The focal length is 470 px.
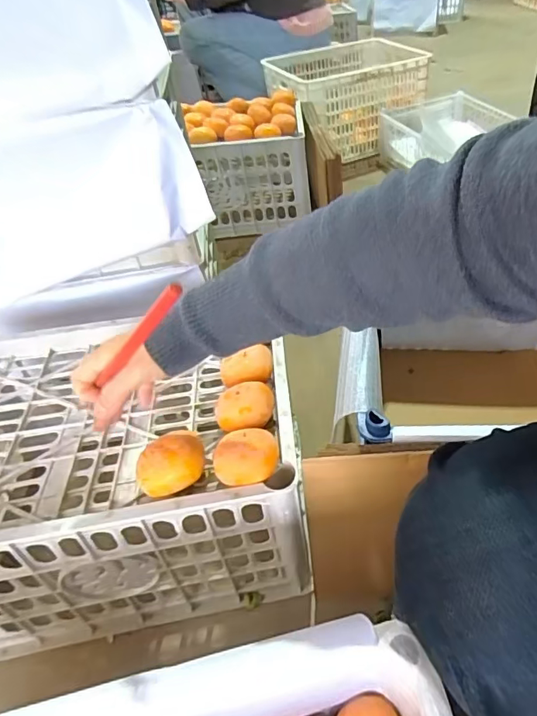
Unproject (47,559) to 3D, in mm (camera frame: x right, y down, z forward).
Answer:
(-204, 186, 535)

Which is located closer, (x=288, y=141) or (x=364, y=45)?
(x=288, y=141)

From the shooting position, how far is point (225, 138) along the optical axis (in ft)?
3.53

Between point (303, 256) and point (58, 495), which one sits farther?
point (58, 495)

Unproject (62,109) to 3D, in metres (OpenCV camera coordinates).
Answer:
(-0.246, -0.308, 0.580)

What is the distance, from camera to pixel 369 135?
4.889 feet

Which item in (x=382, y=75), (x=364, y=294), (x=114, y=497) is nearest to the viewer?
(x=364, y=294)

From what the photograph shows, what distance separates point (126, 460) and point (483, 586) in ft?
1.34

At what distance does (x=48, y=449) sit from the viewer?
581 millimetres

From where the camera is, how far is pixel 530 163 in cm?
19.5

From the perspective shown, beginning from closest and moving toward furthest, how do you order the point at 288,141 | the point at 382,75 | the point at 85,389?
the point at 85,389, the point at 288,141, the point at 382,75

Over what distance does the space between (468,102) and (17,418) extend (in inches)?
60.67

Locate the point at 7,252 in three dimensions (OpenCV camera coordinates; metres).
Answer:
(-0.366, -0.162, 0.734)

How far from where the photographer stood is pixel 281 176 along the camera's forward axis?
1172 millimetres

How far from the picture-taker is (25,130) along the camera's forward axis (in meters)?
0.59

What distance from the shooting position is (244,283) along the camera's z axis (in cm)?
36.6

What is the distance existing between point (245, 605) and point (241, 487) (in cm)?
24.4

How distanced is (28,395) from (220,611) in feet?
1.16

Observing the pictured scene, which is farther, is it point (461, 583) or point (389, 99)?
point (389, 99)

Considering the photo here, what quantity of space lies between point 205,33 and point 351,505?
180.3 centimetres

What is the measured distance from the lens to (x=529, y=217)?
199 millimetres

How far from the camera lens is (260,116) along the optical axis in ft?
3.80

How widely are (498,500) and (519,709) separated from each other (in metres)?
0.09
